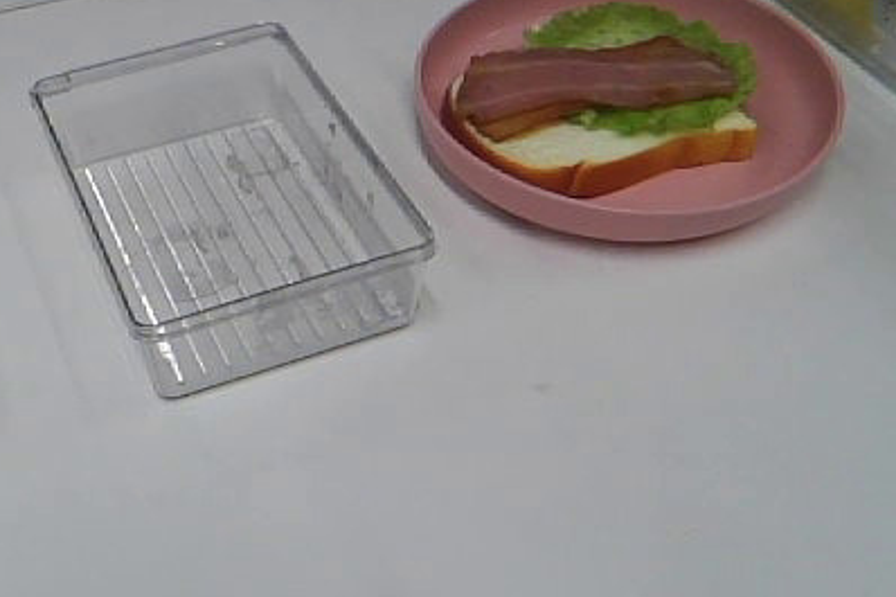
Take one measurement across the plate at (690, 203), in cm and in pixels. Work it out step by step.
Real size ≈ 20.6 cm
Edge pixels: (417, 104), (843, 104)
Apparent size = 843 - 417 = 426 px
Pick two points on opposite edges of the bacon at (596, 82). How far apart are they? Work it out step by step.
Real size ≈ 13.5 cm
Edge pixels: (457, 98), (727, 68)
Apparent size = √((727 - 457)² + (98 - 68)²) = 272 px
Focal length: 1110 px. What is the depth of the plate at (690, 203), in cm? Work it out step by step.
Depth = focal length × real size / apparent size = 1110 × 20.6 / 426 = 53.7 cm
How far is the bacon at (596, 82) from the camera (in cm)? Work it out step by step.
Depth = focal length × real size / apparent size = 1110 × 13.5 / 272 = 55.1 cm
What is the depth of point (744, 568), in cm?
41.2
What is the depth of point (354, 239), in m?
0.538
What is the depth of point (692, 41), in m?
0.588
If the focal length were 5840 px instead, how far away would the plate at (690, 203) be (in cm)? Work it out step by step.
Depth = focal length × real size / apparent size = 5840 × 20.6 / 426 = 282.4 cm
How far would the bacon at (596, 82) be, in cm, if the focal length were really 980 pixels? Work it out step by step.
Depth = focal length × real size / apparent size = 980 × 13.5 / 272 = 48.6 cm
